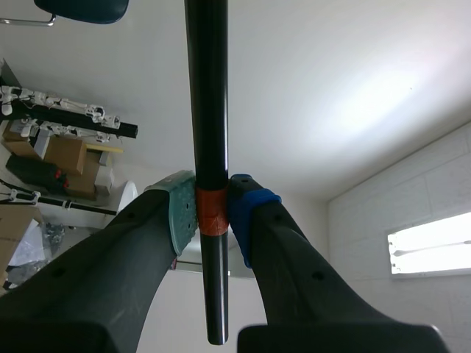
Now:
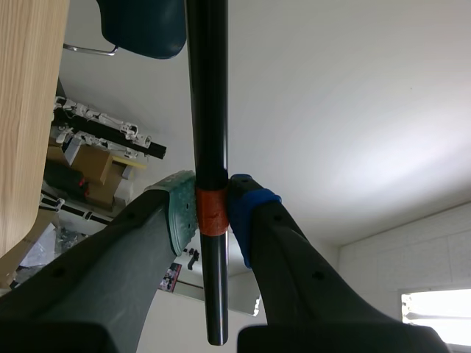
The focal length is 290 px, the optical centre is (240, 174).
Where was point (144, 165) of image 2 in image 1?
[121, 149]
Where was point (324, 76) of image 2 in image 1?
[284, 25]
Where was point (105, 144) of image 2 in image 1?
[74, 131]
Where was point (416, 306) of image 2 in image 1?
[401, 243]
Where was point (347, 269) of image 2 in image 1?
[336, 221]
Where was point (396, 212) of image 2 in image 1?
[375, 159]
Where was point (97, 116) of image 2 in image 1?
[58, 102]
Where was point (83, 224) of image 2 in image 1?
[67, 216]
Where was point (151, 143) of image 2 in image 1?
[121, 123]
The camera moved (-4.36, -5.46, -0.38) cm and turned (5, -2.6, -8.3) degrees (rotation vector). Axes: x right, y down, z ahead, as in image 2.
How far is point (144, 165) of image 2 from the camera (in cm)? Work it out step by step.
In image 1: (121, 149)
Lens distortion: small
Corrected for the turn = (121, 149) rotated by (-5, 2.6, 8.3) degrees = (140, 159)
Shift in y = 159 - 165 = -6 px, too small to triangulate
Depth by eye ~ 229.3 cm
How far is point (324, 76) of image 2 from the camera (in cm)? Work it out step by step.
In image 1: (284, 25)
Lens distortion: small
Corrected for the turn = (284, 25) rotated by (-5, 2.6, 8.3) degrees = (314, 63)
Shift in y = 63 - 76 = -13 px
Pixels from centre = 63 - 174 = -111 px
Depth = (focal length * move down - pixels from centre * move ahead) / shift = (290 * (-5.46) - (-111) * (-0.38)) / (-13) = (-1583.4 - 42.18) / (-13) = -1625.58 / (-13) = 125.0 cm
